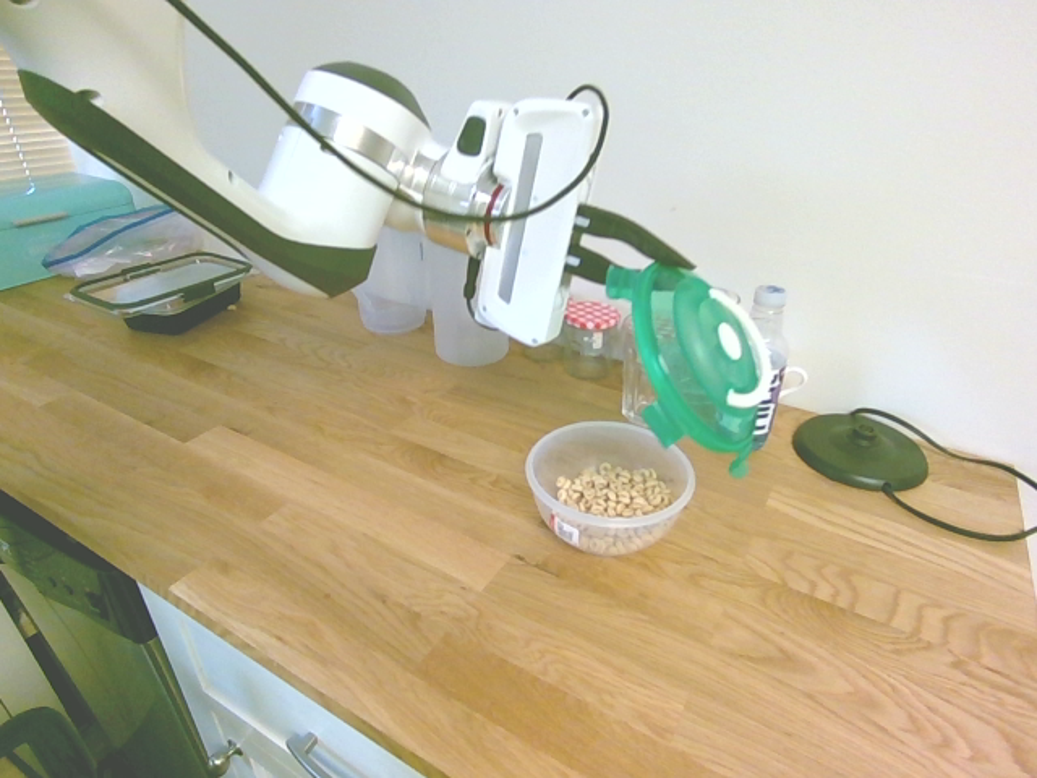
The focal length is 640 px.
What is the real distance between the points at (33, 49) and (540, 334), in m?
0.374
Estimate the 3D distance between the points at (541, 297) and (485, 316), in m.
0.063
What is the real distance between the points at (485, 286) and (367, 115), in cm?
16.8
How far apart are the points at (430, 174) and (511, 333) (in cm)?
15.0
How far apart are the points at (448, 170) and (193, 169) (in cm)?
20.5
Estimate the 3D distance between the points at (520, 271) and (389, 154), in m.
0.139
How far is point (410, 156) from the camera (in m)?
0.522
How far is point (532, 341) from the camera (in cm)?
56.1
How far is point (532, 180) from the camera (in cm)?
50.9
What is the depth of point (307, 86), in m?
0.469
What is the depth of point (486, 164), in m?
0.513
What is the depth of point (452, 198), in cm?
52.2
